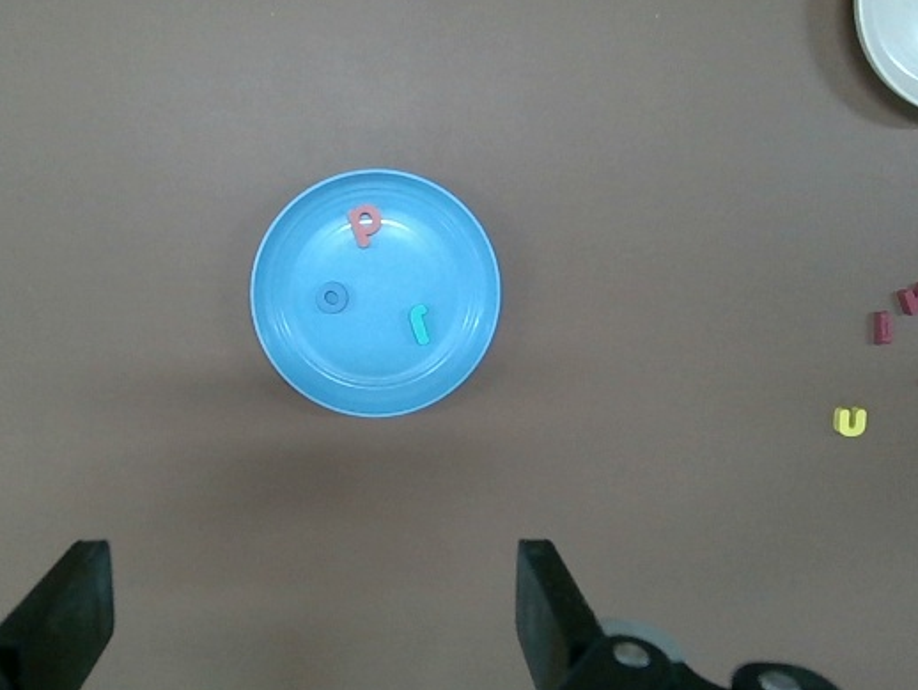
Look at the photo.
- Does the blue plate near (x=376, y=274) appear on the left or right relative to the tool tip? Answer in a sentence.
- Measured against the claw, the blue plate near (x=376, y=274) lies right.
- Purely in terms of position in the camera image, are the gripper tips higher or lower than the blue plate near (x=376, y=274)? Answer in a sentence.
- The gripper tips are lower in the camera image.
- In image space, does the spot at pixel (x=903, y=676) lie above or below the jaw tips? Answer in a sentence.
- The spot at pixel (x=903, y=676) appears below the jaw tips in the photo.
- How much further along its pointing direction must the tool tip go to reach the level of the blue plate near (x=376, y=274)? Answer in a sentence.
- The approach depth from the fingertips to the blue plate near (x=376, y=274) is about 15.8 in.
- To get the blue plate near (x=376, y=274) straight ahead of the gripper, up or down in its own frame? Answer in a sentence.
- In the end effector's frame, the vertical direction toward the blue plate near (x=376, y=274) is up.
